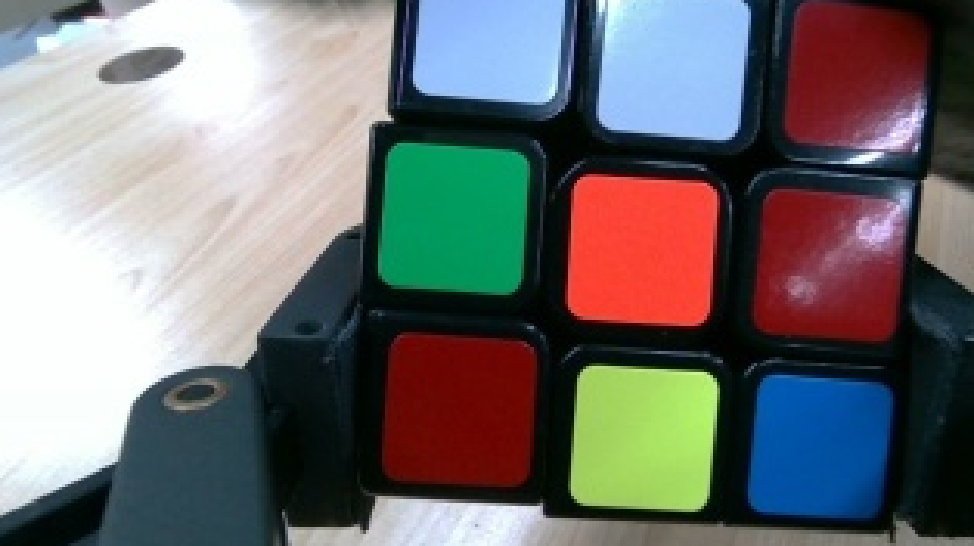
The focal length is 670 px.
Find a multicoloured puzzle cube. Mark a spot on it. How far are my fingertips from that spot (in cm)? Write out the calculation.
Where the fingertips would meet: at (600, 292), depth: about 11.2 cm
Multicoloured puzzle cube: at (652, 147), depth: about 7.7 cm
Ahead = object depth - fingertip depth = 7.7 - 11.2 = -3.5 cm
Right of the fingertips: about 0.3 cm
Down from the fingertips: about -1.9 cm
Straight-line distance = sqrt(ahead^2 + right^2 + down^2) = sqrt((-3.5)^2 + 0.3^2 + (-1.9)^2) = 4.0 cm
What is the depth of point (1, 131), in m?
0.350
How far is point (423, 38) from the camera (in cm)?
7.5
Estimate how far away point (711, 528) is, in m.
0.168
